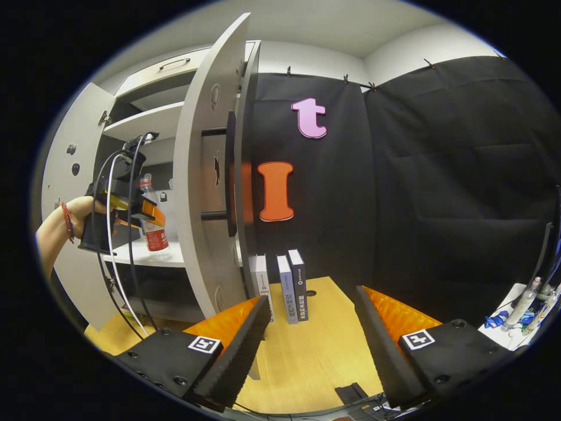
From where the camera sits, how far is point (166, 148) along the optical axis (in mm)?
629

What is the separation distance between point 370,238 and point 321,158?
56.7 centimetres

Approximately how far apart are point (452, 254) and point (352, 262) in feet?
1.782

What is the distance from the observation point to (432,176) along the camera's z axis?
0.632 m

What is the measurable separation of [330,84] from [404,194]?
863 mm

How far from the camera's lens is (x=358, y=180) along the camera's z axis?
35.81 inches

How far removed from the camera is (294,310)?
20.43 inches

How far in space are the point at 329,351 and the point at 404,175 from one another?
92.1 cm

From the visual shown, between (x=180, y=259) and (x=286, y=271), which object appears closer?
(x=180, y=259)

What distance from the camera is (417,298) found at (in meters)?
0.667

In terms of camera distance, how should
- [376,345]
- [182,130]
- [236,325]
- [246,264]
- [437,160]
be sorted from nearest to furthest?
[376,345] → [236,325] → [182,130] → [246,264] → [437,160]

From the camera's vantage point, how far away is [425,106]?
57.1 centimetres

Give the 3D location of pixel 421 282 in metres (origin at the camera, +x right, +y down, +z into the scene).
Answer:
(0.691, 0.411, 0.666)

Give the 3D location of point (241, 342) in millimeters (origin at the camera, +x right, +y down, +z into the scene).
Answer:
(-25, 80, 75)

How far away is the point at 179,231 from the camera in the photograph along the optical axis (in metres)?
0.158

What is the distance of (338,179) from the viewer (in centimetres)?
89.8

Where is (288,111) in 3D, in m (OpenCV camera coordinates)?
(0.025, -0.581, 0.846)

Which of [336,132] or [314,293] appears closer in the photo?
[314,293]

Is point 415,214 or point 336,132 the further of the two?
point 336,132

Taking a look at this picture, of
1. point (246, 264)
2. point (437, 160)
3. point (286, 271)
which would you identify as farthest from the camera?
point (437, 160)

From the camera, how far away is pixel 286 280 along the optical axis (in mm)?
504

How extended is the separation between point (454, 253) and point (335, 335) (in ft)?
2.115

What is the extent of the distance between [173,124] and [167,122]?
34 millimetres
